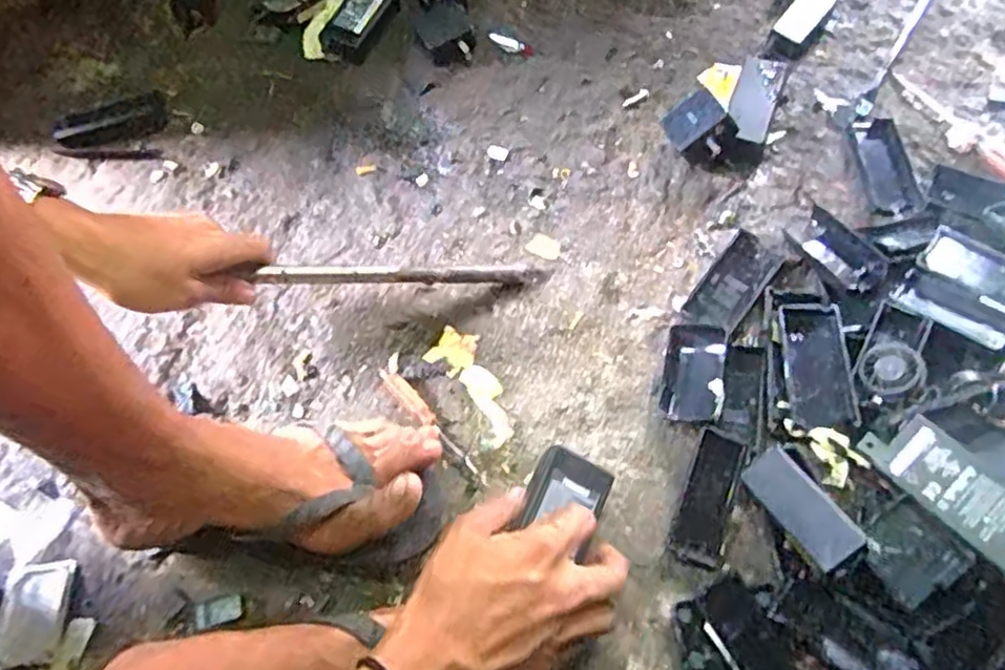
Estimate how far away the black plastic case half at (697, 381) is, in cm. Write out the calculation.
Opposite edges: (701, 326), (688, 425)
Real size: about 8.0 cm
Apparent size = sqrt((701 - 688)^2 + (425 - 326)^2) = 100 px
Focal length: about 690 px
Depth = focal length * real size / apparent size = 690 * 8.0 / 100 = 55.2 cm
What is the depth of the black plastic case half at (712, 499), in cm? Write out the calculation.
Opposite edges: (722, 434), (690, 565)
Real size: about 10.0 cm
Apparent size = sqrt((722 - 690)^2 + (565 - 434)^2) = 135 px
Depth = focal length * real size / apparent size = 690 * 10.0 / 135 = 51.1 cm
